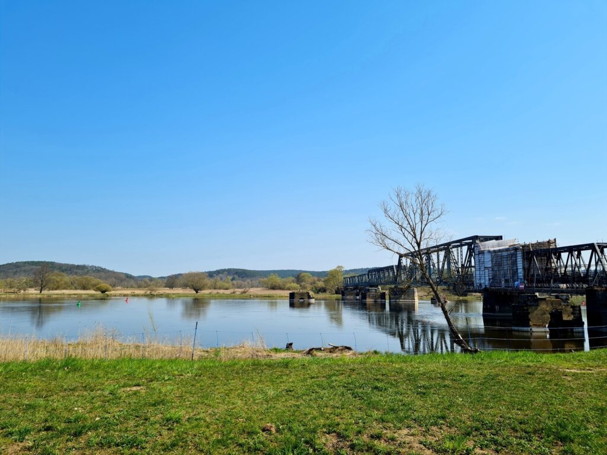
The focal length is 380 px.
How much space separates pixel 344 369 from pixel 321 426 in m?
6.95

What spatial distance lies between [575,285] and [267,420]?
57.9 metres

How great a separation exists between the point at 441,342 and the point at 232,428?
128 ft

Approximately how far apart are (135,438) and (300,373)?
7855mm

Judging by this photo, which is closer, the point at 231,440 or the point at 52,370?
the point at 231,440

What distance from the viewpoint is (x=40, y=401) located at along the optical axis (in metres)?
10.8

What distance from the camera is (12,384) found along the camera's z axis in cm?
1293

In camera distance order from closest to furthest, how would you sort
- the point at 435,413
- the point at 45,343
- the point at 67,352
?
the point at 435,413 → the point at 67,352 → the point at 45,343

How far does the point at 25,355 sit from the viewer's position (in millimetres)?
19000

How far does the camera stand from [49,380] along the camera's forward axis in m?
13.7

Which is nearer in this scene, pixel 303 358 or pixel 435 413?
pixel 435 413

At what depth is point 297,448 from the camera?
797 cm

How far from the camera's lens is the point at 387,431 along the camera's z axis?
8859mm

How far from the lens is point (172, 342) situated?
30750 mm

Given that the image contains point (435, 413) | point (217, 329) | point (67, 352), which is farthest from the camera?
point (217, 329)

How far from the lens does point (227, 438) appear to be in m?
8.41

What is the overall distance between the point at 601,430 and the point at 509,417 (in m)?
1.84

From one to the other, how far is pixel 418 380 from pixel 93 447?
1021 centimetres

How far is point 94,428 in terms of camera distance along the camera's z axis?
892 centimetres

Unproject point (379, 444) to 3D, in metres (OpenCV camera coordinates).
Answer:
(1.63, 4.70, 8.16)

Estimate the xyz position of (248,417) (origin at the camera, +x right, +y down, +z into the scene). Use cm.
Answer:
(-142, 491, 975)

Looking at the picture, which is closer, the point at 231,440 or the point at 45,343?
the point at 231,440

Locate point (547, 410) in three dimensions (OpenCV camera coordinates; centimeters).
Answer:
(646, 486, 1000)
